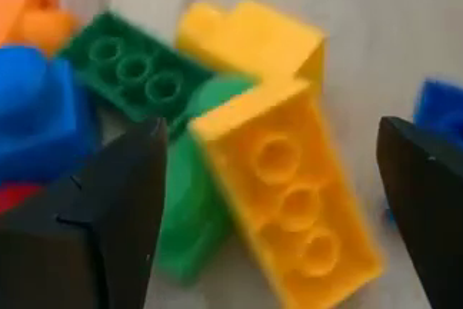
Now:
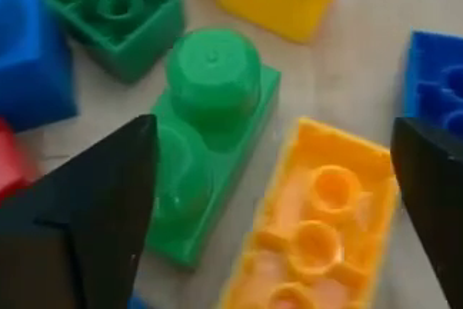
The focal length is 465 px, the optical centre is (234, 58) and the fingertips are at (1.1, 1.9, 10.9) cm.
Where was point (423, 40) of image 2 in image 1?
[433, 89]
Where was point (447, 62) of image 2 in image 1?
[453, 109]
